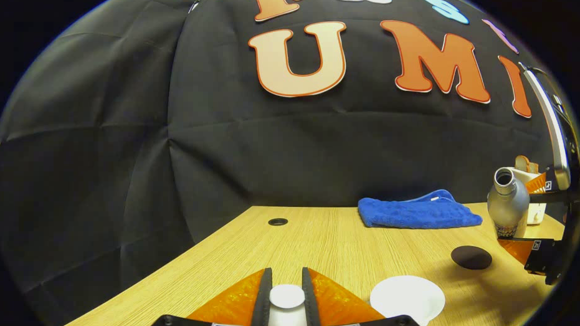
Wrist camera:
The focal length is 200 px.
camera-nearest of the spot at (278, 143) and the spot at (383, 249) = the spot at (383, 249)
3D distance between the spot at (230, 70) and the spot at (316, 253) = 68 centimetres
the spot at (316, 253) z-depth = 35 centimetres
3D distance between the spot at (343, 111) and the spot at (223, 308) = 59 centimetres
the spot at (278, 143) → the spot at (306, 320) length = 58 centimetres
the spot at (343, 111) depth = 56 centimetres
